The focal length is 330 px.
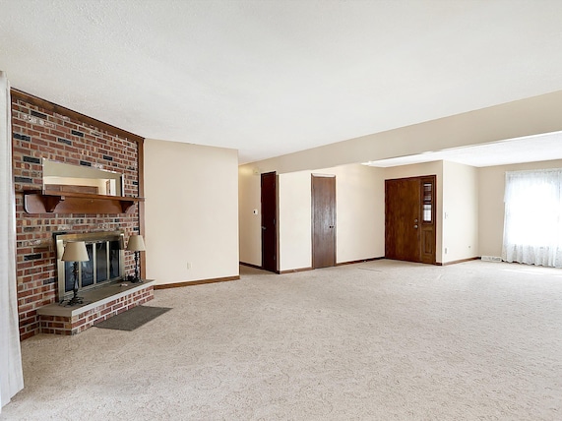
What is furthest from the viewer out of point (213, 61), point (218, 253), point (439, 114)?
point (218, 253)

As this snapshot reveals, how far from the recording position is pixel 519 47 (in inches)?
90.5

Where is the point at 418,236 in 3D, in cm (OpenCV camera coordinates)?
(327, 62, 797)

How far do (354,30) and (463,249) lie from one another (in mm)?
7366

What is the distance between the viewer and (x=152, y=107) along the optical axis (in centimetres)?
357

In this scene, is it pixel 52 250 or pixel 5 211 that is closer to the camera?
pixel 5 211

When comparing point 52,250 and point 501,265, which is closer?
point 52,250

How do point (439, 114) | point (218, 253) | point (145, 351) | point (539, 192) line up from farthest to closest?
point (539, 192) > point (218, 253) > point (439, 114) > point (145, 351)

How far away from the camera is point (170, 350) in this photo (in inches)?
118

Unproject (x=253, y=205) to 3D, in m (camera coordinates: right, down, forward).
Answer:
(-0.62, -0.12, 7.44)

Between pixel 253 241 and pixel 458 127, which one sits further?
pixel 253 241

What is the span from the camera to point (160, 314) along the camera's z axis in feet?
13.1

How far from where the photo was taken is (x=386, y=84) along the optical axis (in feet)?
9.63

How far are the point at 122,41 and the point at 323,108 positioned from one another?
82.7 inches

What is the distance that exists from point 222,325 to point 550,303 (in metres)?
4.35

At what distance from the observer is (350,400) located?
2227mm

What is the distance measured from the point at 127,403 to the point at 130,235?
300 centimetres

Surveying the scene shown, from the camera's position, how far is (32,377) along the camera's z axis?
2.51m

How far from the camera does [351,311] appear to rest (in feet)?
13.8

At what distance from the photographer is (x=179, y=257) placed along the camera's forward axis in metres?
5.41

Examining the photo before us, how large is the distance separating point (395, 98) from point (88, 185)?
367 centimetres

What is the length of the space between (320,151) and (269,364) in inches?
151

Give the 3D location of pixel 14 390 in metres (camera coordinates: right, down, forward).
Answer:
(-1.78, 1.21, 2.19)
